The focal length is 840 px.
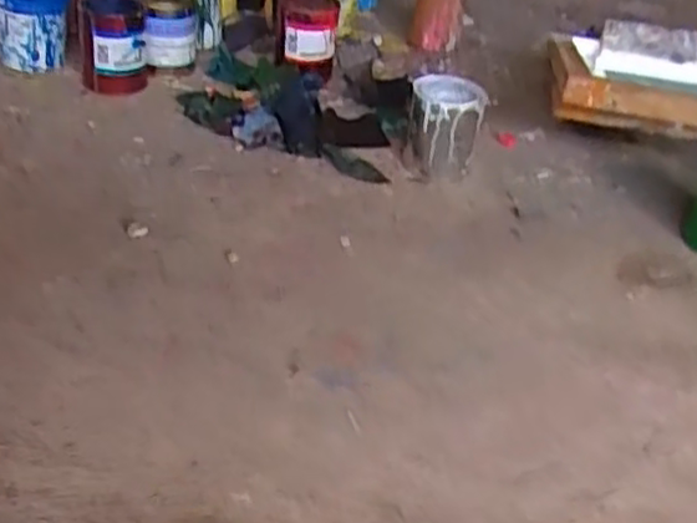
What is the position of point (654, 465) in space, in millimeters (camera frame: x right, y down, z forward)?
(307, 204, 845)

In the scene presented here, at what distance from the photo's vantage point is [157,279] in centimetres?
101.4

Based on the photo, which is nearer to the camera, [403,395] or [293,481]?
[293,481]

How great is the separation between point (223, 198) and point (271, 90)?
0.789 feet

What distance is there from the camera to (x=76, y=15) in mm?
1326

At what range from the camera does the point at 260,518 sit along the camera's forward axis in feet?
2.444

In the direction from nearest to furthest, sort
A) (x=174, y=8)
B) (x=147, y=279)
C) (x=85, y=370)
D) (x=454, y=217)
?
(x=85, y=370)
(x=147, y=279)
(x=454, y=217)
(x=174, y=8)

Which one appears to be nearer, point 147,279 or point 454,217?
point 147,279

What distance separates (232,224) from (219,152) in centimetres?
17.7

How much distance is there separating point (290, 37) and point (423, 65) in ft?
0.880

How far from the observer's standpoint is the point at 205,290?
3.340 ft

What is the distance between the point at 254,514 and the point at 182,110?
740 mm

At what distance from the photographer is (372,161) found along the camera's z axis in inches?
49.47

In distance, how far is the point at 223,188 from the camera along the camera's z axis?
3.832 feet

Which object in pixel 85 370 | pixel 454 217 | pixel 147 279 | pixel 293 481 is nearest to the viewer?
pixel 293 481

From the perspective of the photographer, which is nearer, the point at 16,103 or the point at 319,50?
the point at 16,103

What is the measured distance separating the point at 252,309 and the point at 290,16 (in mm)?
607

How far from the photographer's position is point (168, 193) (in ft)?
3.729

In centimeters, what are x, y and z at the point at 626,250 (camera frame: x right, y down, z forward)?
(38.2, -1.5, 115.8)

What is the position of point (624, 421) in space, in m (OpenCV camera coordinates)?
(0.293, 0.170, 0.895)

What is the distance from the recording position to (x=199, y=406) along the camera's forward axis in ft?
2.822

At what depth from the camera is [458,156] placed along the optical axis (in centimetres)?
124.6

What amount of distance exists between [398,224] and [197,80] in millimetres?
464
